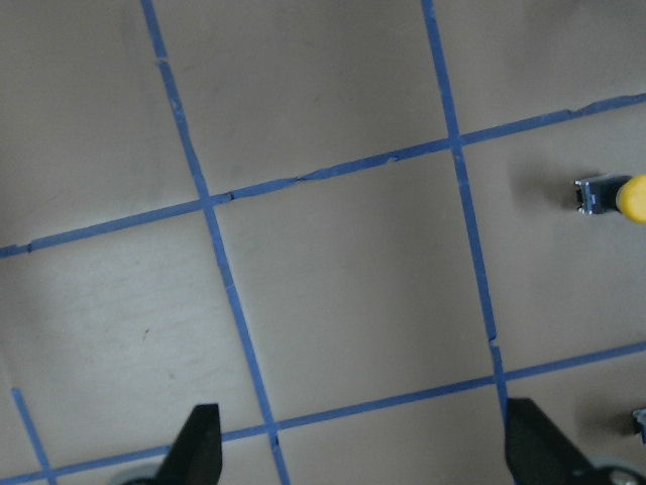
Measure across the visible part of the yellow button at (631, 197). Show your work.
True size ~ 3.1 cm
Edge pixels: (631, 179), (631, 219)
Size in the image = 219 - 179 = 40 px
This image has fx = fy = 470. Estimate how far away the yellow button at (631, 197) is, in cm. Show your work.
Depth = focal length * true size / size in the image = 470 * 3.1 / 40 = 36.4 cm
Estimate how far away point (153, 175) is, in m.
0.437
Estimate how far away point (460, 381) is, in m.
0.470
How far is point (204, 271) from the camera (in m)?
0.453
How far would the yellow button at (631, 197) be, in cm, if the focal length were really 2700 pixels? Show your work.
Depth = focal length * true size / size in the image = 2700 * 3.1 / 40 = 209.2 cm
